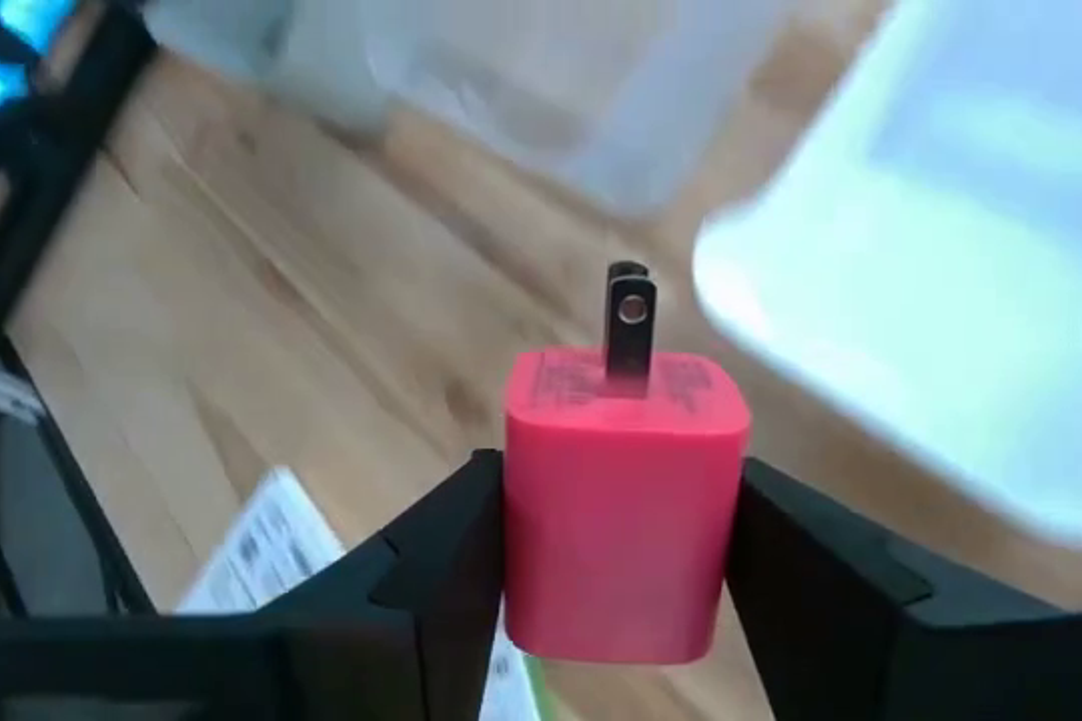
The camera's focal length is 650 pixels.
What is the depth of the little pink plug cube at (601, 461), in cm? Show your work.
Actual span ≈ 3.0 cm
Opposite edges: (503, 458), (739, 467)
Span in the image = sqrt((739 - 503)^2 + (467 - 458)^2) = 236 px
Depth = focal length * actual span / span in the image = 650 * 3.0 / 236 = 8.3 cm
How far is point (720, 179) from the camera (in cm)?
28.6
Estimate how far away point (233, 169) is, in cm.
45.7
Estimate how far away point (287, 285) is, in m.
0.409
